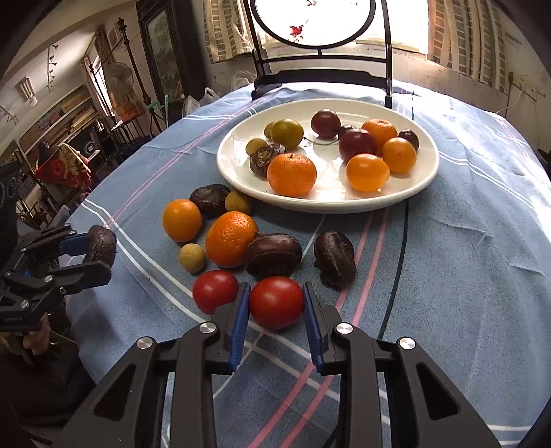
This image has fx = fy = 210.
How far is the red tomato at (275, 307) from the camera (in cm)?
11.9
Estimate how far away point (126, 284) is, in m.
0.166
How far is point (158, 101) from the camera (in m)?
1.454
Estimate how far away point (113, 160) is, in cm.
250.4
